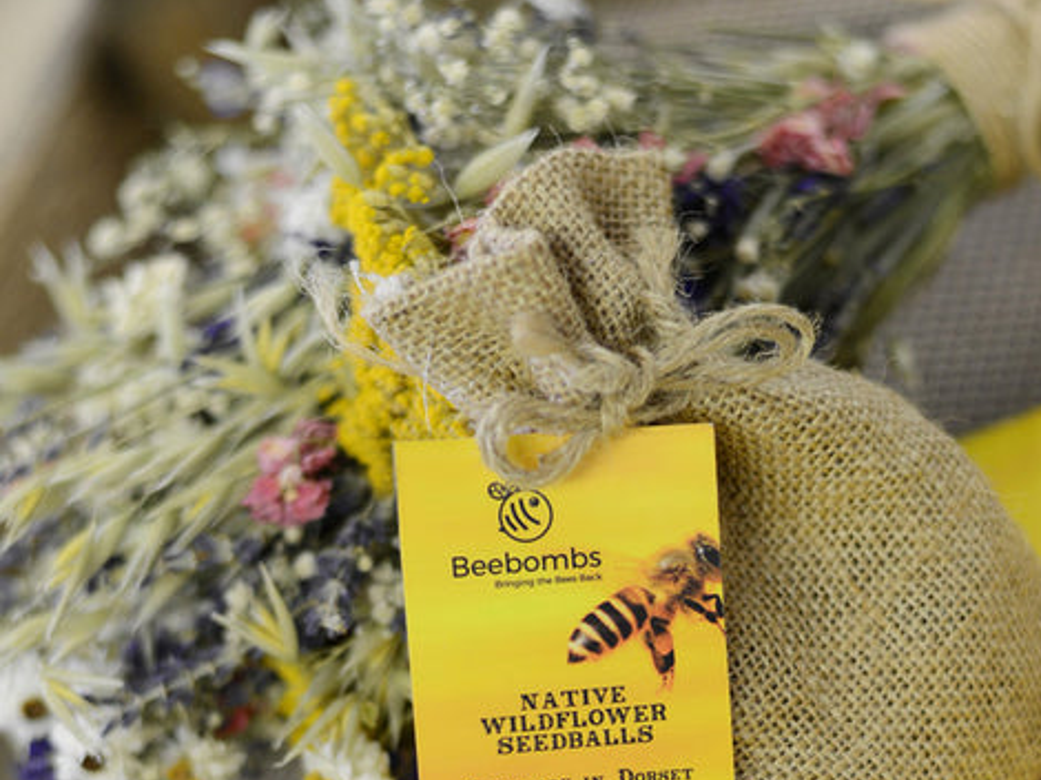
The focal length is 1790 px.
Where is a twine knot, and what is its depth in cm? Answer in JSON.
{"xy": [627, 380], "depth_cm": 28.3}
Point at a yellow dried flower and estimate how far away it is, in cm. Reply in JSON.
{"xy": [382, 255], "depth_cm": 30.2}
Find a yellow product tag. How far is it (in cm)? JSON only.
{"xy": [568, 661], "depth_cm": 29.4}
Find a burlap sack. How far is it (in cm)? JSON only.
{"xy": [813, 563], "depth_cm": 30.6}
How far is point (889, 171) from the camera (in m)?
0.41
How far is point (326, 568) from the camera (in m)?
0.33
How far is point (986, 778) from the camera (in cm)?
31.6
